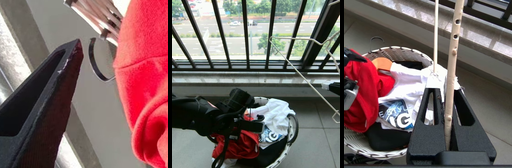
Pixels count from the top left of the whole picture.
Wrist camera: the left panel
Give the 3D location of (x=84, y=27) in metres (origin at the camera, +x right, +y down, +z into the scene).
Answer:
(0.001, -0.104, 0.560)

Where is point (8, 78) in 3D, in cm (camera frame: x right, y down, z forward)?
(-11.5, -1.0, 52.6)

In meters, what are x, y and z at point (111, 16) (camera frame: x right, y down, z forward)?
(0.024, -0.059, 0.262)

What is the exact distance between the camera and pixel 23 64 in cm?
48.2

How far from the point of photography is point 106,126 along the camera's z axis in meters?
0.669

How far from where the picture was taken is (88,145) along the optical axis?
0.614m

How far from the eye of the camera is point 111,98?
0.675 m

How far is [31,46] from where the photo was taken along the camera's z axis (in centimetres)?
46.8

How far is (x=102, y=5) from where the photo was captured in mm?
264

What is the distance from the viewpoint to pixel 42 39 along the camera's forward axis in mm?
481

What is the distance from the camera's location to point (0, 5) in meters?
0.420

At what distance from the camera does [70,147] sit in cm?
58.0
